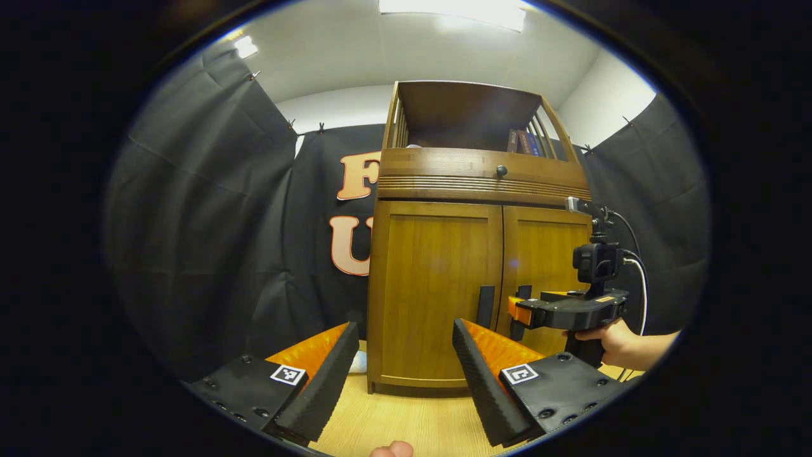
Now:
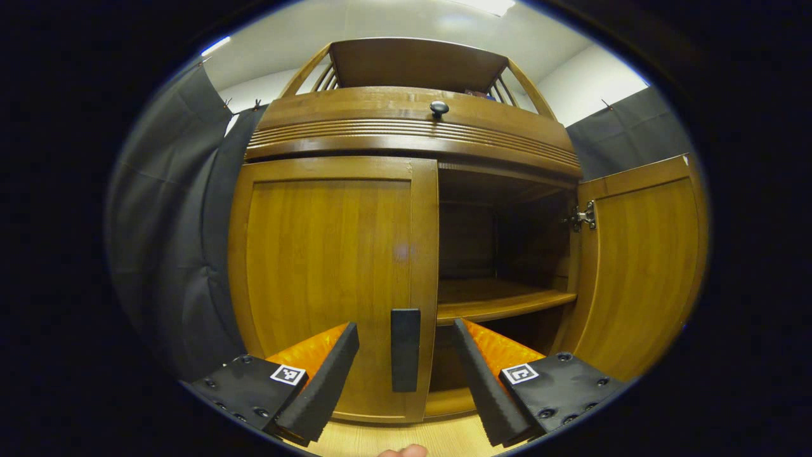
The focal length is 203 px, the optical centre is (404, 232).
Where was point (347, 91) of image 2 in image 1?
[439, 151]
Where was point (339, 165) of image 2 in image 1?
[448, 209]
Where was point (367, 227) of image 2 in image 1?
[465, 245]
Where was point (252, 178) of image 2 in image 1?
[388, 212]
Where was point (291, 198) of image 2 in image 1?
[419, 227]
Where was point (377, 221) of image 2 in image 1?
[470, 242]
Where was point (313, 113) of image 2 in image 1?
[422, 168]
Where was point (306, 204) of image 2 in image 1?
[430, 231]
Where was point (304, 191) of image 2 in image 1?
[427, 223]
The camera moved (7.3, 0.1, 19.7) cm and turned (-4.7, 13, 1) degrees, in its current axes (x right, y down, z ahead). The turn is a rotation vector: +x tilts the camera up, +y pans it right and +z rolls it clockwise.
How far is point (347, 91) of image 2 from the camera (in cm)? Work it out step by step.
Match in image 1: (439, 151)
Lens distortion: too large to triangulate
Estimated depth: about 25.0 cm
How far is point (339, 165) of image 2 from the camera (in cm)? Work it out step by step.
Match in image 1: (448, 209)
Lens distortion: too large to triangulate
Estimated depth: about 22.6 cm
